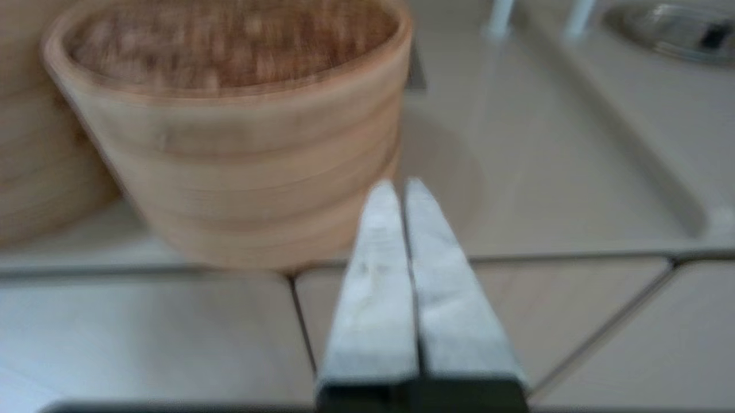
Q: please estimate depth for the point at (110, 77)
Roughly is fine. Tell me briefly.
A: About 26cm from the camera.
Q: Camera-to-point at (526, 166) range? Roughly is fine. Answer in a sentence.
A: Its depth is about 46cm.
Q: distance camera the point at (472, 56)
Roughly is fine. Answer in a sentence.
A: Its depth is about 63cm.
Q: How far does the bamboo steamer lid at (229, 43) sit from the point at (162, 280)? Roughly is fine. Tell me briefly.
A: Just about 24cm.
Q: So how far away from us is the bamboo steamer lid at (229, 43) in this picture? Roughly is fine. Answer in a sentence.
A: The depth is 27cm.
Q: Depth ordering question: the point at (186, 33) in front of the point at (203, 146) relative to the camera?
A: Nope.
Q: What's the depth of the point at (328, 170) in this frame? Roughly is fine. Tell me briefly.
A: Looks like 29cm.
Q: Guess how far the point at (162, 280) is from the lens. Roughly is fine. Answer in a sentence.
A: Its depth is about 38cm.
